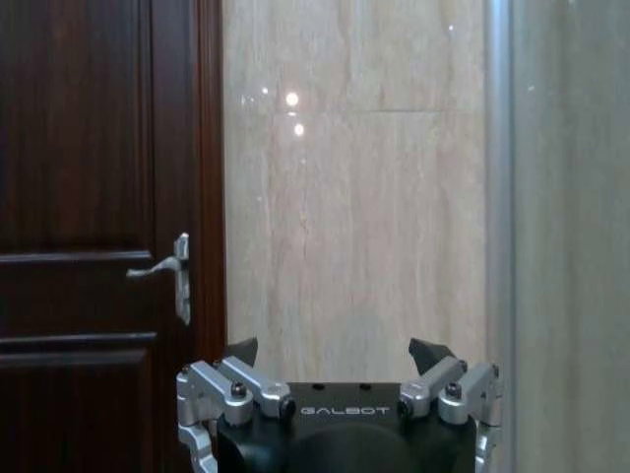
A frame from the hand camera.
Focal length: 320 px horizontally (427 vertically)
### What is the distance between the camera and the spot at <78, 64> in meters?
0.696m

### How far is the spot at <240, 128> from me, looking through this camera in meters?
0.605m

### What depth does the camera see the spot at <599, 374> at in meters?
0.605m

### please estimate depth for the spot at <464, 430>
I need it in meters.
0.122m

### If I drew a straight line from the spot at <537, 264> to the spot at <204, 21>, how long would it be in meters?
0.704m

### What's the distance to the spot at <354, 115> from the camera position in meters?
0.607m

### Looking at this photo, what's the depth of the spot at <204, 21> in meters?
0.584m

